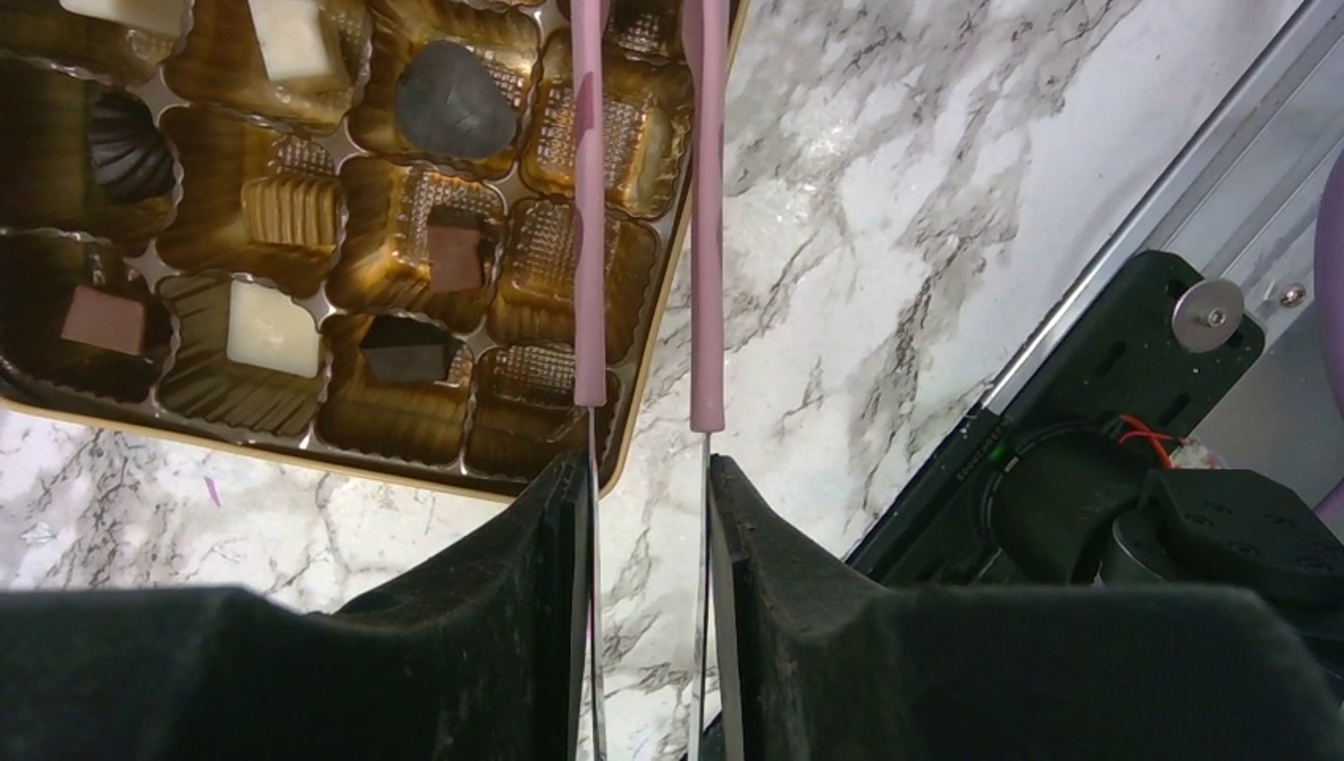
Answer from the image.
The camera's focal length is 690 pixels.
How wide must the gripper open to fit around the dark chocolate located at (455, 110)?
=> Around 3.0 cm
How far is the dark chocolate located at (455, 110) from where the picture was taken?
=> Around 19.8 cm
